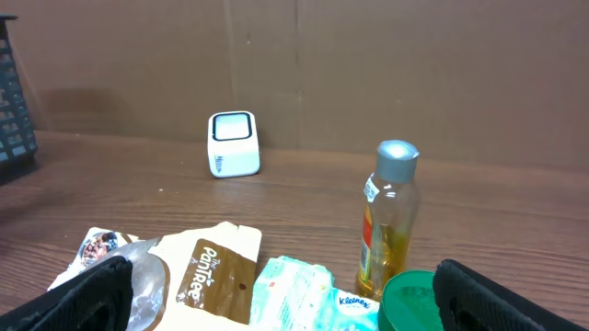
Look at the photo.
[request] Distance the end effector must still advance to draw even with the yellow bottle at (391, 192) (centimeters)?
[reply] The yellow bottle at (391, 192) is 13.7 centimeters ahead.
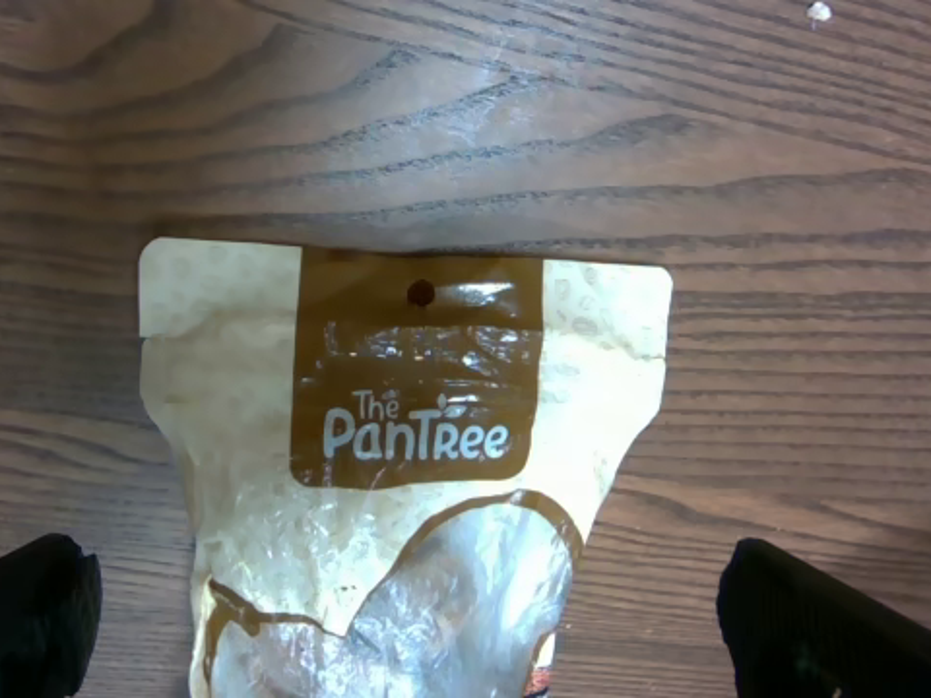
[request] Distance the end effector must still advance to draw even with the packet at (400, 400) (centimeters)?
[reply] The packet at (400, 400) is 7.9 centimeters ahead.
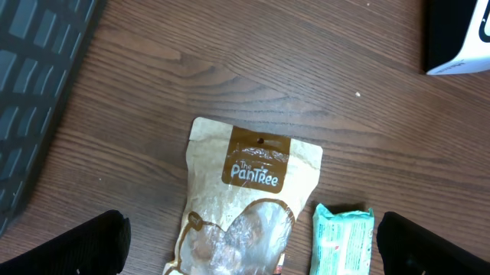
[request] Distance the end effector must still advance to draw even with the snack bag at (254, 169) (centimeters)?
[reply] The snack bag at (254, 169) is 15.6 centimeters ahead.
